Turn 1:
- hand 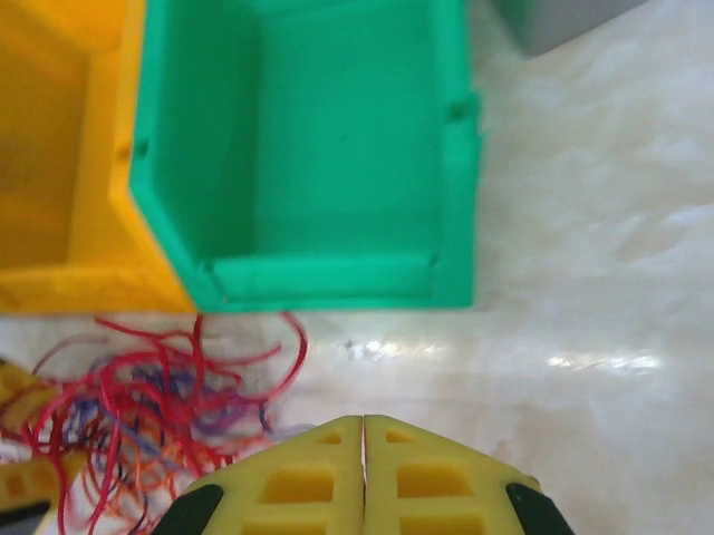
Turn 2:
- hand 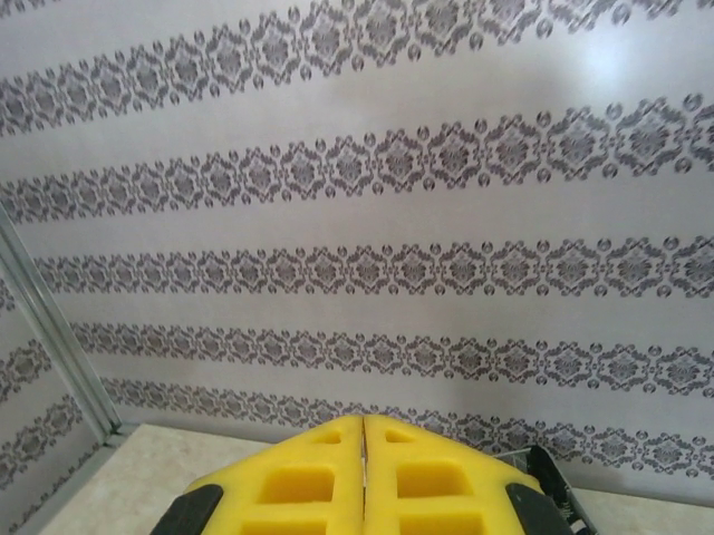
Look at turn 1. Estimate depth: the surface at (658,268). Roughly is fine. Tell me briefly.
About 18 cm.

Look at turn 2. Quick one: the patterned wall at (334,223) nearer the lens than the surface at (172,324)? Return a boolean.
true

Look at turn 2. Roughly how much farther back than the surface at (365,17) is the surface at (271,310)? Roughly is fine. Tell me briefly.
Estimated 22 cm.

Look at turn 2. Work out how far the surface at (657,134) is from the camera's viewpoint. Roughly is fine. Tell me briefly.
Roughly 40 cm from the viewpoint.

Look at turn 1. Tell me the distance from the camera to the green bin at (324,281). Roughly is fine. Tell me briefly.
It's about 18 cm away.

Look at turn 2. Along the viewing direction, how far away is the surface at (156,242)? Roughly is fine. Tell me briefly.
It's about 66 cm away.

